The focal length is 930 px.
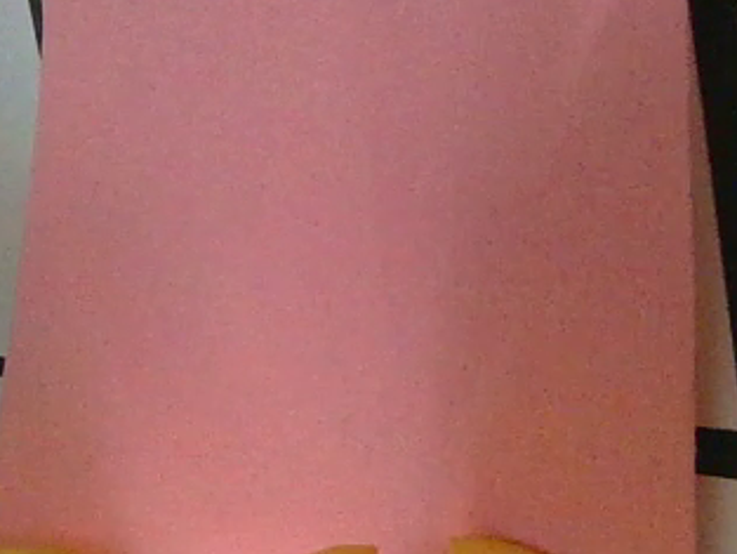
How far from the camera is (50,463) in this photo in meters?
0.138

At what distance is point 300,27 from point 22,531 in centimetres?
8.4

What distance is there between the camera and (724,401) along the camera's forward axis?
0.233 feet

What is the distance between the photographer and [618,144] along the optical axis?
0.073 meters

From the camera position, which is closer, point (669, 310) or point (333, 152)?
point (669, 310)

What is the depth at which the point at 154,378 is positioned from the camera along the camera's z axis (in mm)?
126

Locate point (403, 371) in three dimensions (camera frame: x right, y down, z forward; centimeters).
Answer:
(0.4, 1.0, 9.5)

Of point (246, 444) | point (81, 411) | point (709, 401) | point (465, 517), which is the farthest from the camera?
point (81, 411)

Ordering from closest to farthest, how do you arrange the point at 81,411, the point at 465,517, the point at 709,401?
the point at 709,401, the point at 465,517, the point at 81,411

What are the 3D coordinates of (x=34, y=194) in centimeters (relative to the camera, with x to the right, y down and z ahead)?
(-5.1, -1.3, 14.2)

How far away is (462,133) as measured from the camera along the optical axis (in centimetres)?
8.4

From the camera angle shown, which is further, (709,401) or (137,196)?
(137,196)

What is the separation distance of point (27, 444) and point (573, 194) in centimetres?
9.9

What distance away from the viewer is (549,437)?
0.084 m

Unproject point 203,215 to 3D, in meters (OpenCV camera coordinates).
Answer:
(-0.020, -0.007, 0.114)

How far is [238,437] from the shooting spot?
116 millimetres

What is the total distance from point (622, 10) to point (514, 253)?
23 mm

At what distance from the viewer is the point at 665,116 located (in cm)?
6.9

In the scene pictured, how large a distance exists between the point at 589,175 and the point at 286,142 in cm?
3.8

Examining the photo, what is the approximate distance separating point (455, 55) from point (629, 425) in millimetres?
35

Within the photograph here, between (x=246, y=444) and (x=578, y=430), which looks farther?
(x=246, y=444)

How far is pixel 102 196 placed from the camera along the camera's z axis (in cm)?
12.8

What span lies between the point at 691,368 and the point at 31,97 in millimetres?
108
